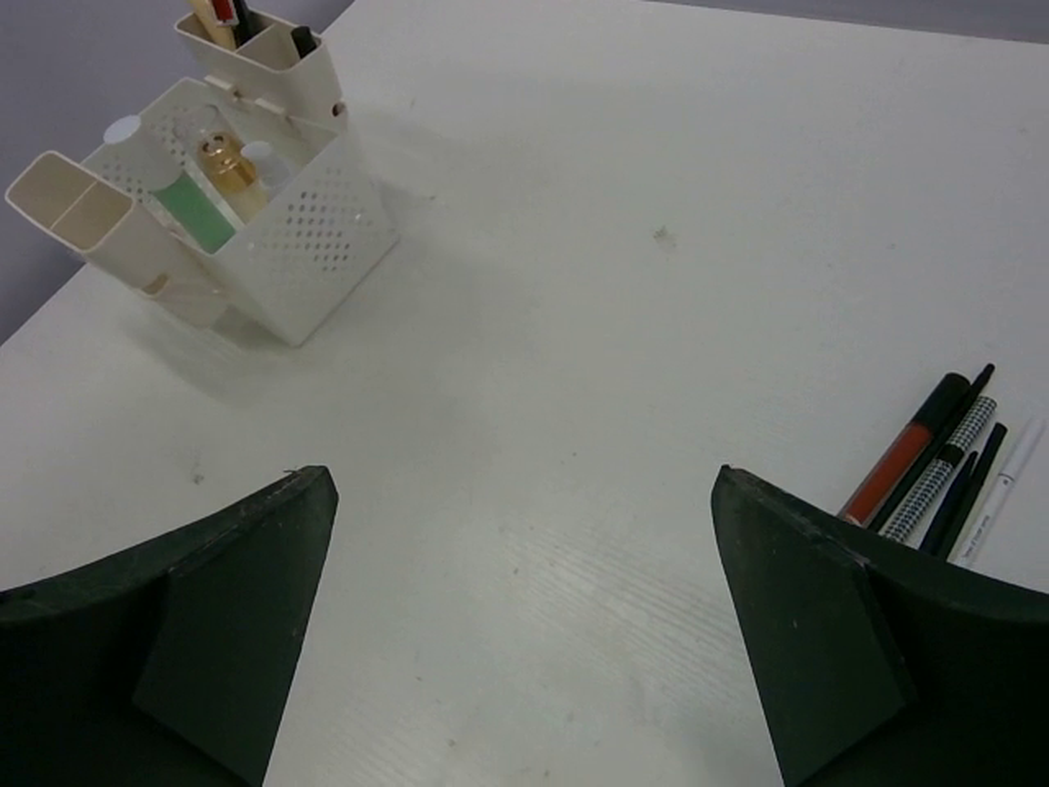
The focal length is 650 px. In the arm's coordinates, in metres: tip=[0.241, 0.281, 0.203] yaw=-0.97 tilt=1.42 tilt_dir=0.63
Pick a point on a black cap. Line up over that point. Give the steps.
Black cap: at (944, 397)
Spot straight below the gripper: (619, 646)
Error right in the picture ≈ 0.178 m
Error up in the picture ≈ 0.112 m
Picture right, in the arm's axes = (cos(yaw), sin(yaw)) = (cos(-0.97), sin(-0.97)) = (0.565, -0.825)
Picture up, in the arm's axes = (-sin(yaw), cos(yaw)) = (0.825, 0.565)
Move = error right * picture right + error up * picture up = 0.178 * (0.565, -0.825) + 0.112 * (0.825, 0.565) = (0.193, -0.084) m
New position = tip + move = (0.241, 0.281) + (0.193, -0.084) = (0.434, 0.197) m
Length of the move = sqrt(0.193^2 + (-0.084)^2) = 0.210 m
Lined up before the move (within 0.02 m)? 0.210 >= 0.02, so no
